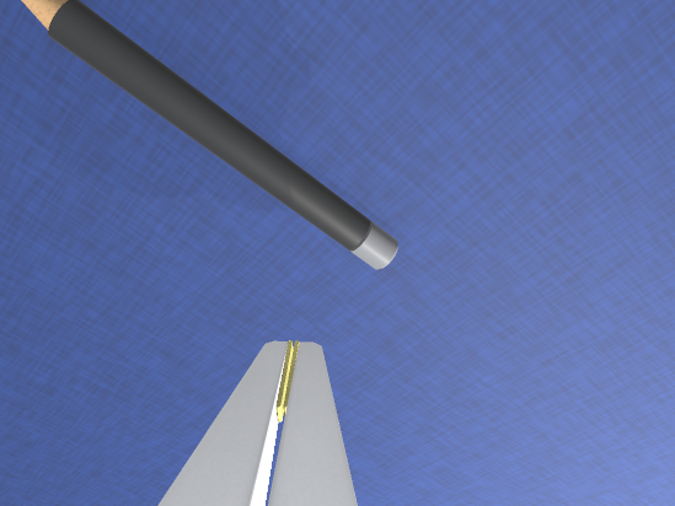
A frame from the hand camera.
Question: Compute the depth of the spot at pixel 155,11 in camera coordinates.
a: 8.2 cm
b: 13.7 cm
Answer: b: 13.7 cm

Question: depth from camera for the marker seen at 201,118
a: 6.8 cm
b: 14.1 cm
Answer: b: 14.1 cm

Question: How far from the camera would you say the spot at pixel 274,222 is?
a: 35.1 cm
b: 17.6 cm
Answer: b: 17.6 cm

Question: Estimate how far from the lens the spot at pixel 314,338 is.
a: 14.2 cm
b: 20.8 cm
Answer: b: 20.8 cm

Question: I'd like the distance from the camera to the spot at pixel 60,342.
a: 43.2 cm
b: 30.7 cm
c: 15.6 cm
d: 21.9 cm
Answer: d: 21.9 cm

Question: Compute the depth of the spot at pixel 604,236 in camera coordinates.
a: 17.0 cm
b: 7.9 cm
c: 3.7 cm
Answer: a: 17.0 cm

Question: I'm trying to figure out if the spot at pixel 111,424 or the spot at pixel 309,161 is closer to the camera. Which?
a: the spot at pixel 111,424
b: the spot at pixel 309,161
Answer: b: the spot at pixel 309,161

